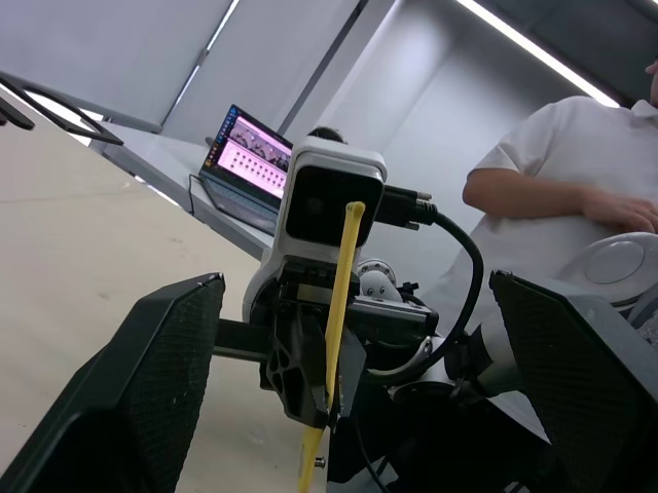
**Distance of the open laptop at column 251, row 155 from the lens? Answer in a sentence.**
The image puts the open laptop at column 251, row 155 at a depth of 149.4 centimetres.

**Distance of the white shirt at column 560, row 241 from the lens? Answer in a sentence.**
The image puts the white shirt at column 560, row 241 at a depth of 76.4 centimetres.

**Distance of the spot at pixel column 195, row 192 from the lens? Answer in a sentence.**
The image puts the spot at pixel column 195, row 192 at a depth of 112.0 centimetres.

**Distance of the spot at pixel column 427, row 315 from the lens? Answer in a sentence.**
The image puts the spot at pixel column 427, row 315 at a depth of 20.9 centimetres.

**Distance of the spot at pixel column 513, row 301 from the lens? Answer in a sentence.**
The image puts the spot at pixel column 513, row 301 at a depth of 9.3 centimetres.

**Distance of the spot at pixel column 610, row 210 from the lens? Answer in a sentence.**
The image puts the spot at pixel column 610, row 210 at a depth of 70.1 centimetres.

